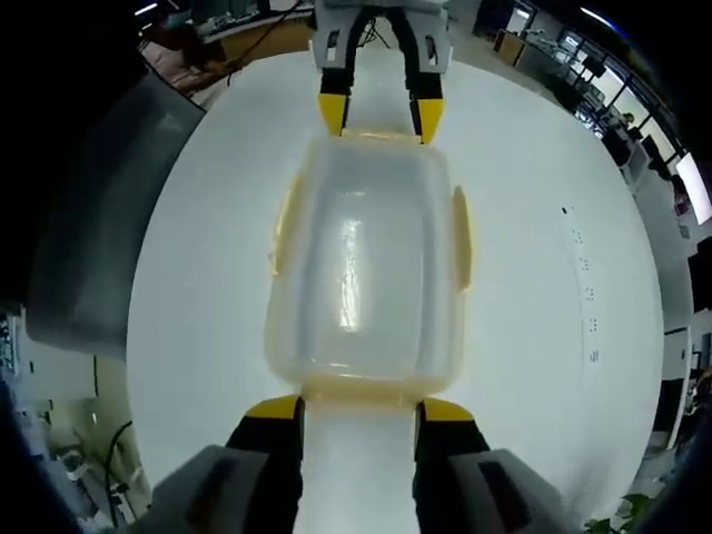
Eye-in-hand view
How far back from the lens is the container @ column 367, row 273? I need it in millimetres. 170 mm or so.
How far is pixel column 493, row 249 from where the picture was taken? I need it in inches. Around 8.2 in.
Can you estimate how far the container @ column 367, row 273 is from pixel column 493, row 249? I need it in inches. Around 5.5 in.
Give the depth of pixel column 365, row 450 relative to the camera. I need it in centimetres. About 16.2 cm.
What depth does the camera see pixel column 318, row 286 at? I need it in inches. Depth: 6.6 in.
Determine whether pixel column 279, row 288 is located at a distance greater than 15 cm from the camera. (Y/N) Y
